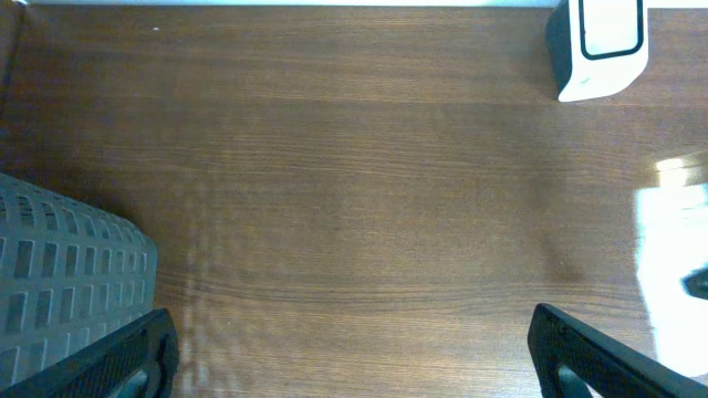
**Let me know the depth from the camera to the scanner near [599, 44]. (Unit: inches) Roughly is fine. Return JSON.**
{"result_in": 16}

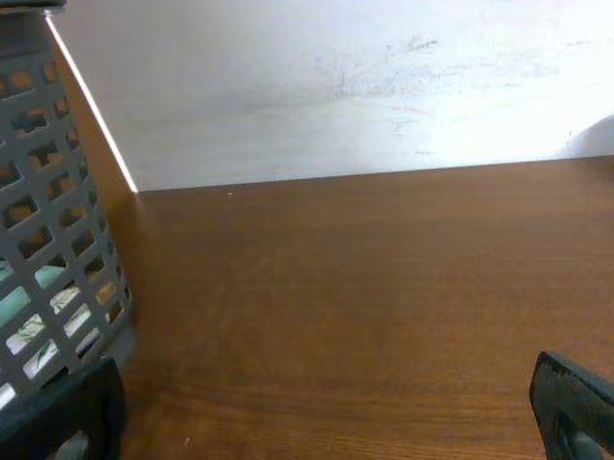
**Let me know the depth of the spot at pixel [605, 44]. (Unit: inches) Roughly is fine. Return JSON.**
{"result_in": 18}

